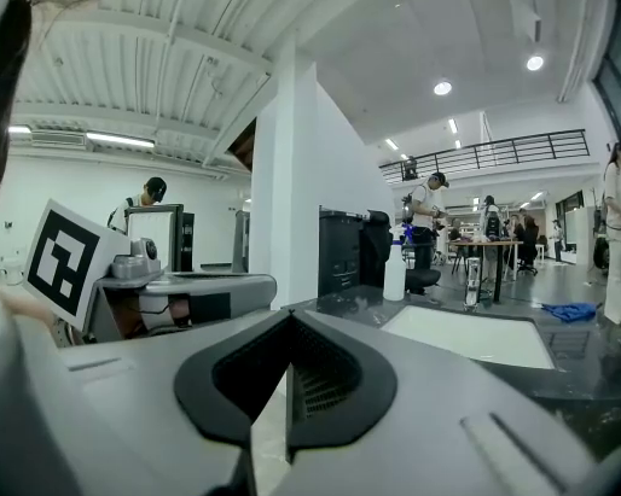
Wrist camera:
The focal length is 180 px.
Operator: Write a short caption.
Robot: A gripper's view of a bright, white workshop with people working in the background.
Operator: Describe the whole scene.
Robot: A wide-angle view looks past a grey gripper with black fingertips into a large room with white walls and ceiling lights. A dark surface with a white bottle is nearby, and a black-and-white square marker is on the left. Several people are standing or working further back, below a railed upper level.
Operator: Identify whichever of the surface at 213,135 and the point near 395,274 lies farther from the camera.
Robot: The surface at 213,135, I'd say.
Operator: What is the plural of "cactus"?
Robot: Cacti or cactuses
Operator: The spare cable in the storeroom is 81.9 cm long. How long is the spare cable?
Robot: 81.9 cm
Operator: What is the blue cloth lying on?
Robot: A dark, shiny surface
